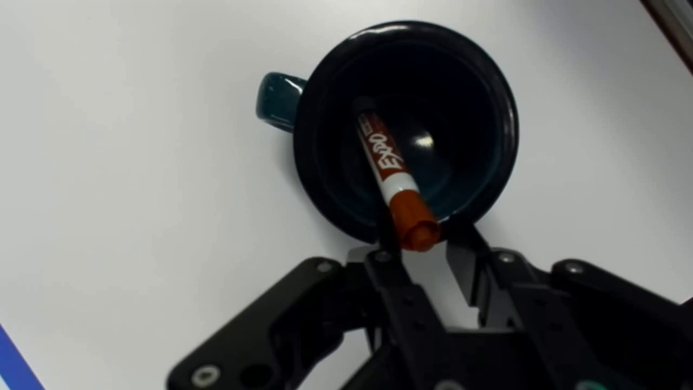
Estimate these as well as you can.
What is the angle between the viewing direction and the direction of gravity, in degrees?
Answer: 5
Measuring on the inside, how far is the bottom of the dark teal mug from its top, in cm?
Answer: 7.8
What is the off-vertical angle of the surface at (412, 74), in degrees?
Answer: 7
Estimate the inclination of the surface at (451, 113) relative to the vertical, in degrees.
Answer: 6
